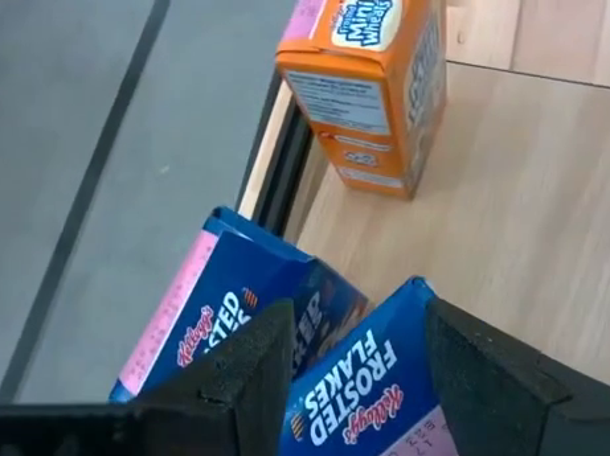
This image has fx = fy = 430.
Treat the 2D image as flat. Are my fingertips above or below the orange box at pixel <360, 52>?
below
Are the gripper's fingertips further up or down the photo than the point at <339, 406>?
up
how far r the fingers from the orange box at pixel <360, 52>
approx. 8.7cm
